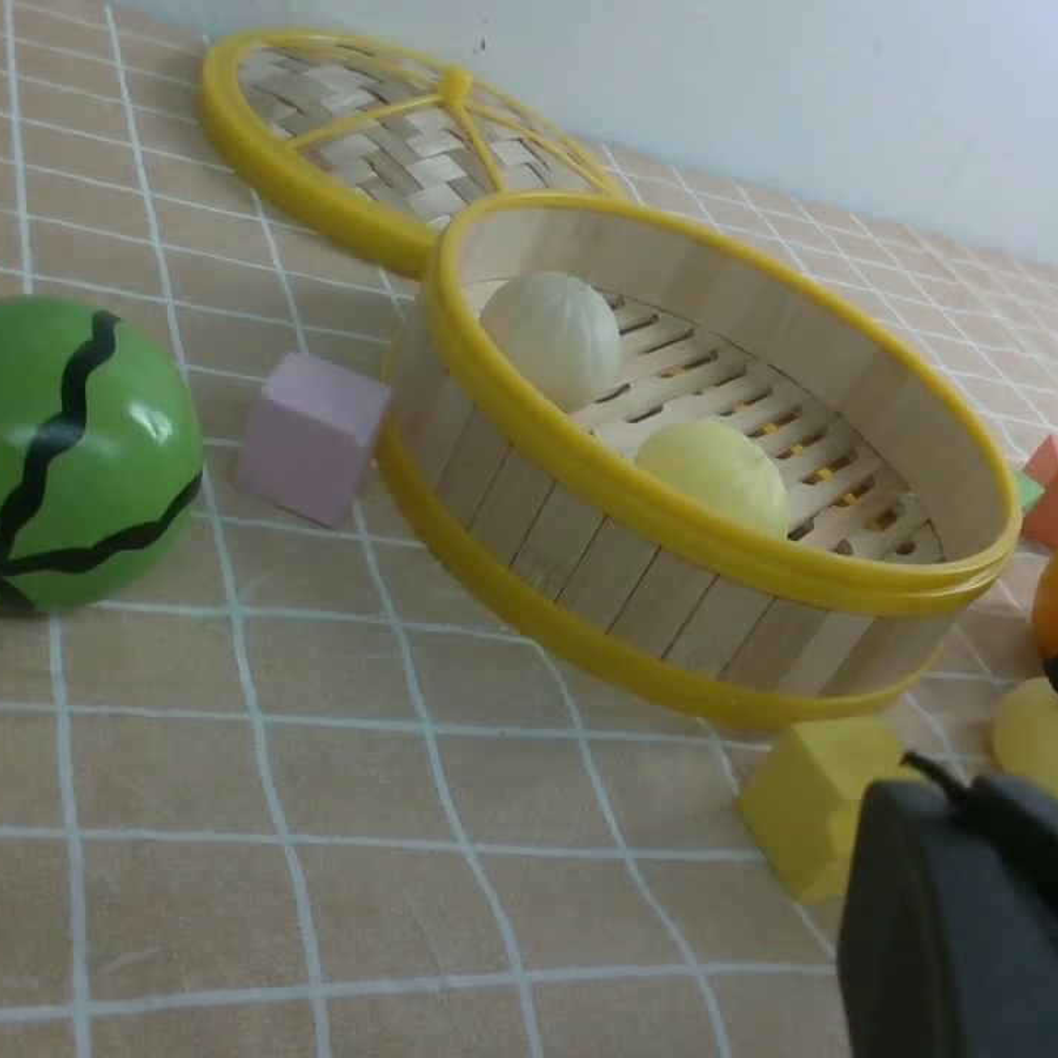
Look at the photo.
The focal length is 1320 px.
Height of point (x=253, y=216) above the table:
0.0 cm
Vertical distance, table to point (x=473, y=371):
5.8 cm
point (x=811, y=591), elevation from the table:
5.4 cm
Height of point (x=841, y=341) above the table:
5.5 cm
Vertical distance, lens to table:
23.8 cm
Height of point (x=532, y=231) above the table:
5.4 cm
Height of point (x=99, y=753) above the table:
0.0 cm
